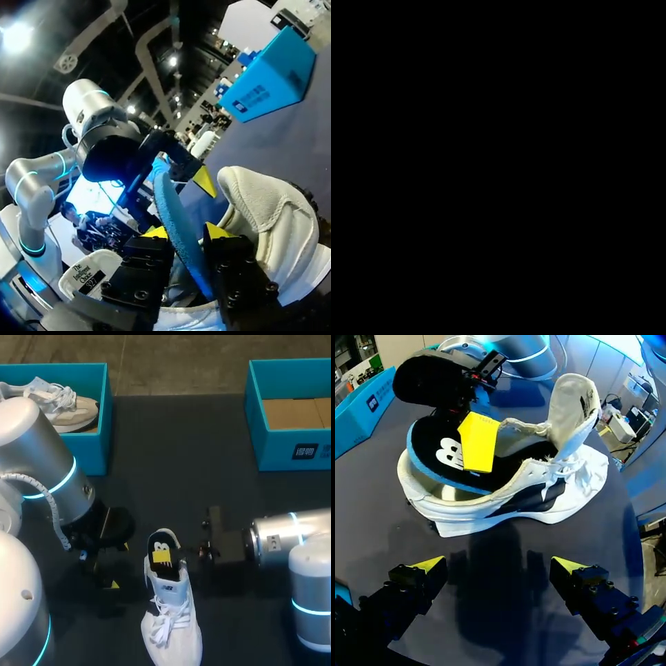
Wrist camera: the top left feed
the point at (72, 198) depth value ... 1.69 m.
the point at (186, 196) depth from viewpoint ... 0.68 m.
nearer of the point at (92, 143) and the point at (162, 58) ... The point at (92, 143).
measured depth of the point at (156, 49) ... 4.72 m.
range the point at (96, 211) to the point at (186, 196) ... 1.50 m.
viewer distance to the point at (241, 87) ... 0.34 m.
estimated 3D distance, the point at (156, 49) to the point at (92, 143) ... 6.73 m.
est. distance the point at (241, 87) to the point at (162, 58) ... 6.89 m.
